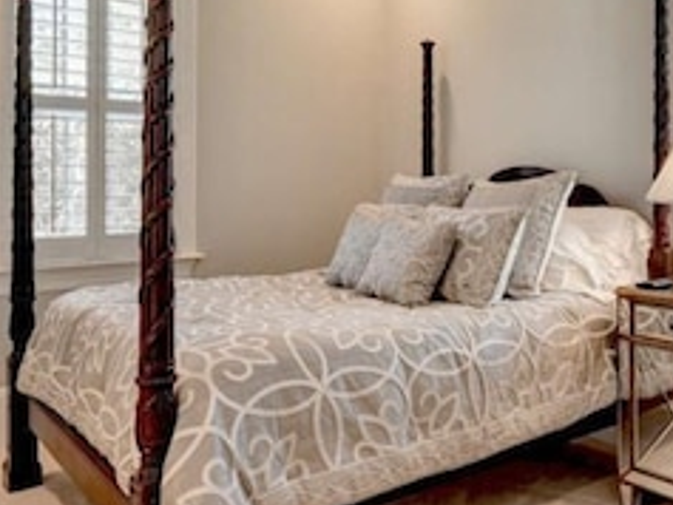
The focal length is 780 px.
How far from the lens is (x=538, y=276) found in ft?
9.81

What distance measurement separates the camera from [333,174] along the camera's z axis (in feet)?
15.3

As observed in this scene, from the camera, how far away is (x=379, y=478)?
2284 mm

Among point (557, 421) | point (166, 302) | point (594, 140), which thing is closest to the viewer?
point (166, 302)

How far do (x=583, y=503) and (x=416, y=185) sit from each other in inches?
63.1

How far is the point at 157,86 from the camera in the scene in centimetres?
202

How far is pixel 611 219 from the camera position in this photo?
3.19m

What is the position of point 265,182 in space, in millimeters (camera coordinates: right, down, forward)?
(-365, -403, 4429)

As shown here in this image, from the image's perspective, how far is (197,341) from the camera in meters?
2.24

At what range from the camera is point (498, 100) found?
397 cm

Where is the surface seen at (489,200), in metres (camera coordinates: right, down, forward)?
(0.69, -0.24, 3.37)

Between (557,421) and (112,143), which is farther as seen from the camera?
(112,143)

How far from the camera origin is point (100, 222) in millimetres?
3934

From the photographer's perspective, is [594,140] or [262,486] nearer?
[262,486]

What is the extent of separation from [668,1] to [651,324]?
4.48 ft

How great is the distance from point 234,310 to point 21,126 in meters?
1.24

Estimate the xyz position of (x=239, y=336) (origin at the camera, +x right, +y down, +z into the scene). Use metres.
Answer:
(-0.25, 0.22, 2.26)

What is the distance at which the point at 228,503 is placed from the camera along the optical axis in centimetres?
197

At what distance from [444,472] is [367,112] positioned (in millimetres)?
2769

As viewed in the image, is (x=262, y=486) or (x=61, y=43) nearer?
(x=262, y=486)

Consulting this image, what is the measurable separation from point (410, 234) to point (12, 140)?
1.86 m

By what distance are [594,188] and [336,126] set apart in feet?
5.63

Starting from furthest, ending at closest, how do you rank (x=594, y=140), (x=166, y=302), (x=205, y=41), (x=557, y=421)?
1. (x=205, y=41)
2. (x=594, y=140)
3. (x=557, y=421)
4. (x=166, y=302)
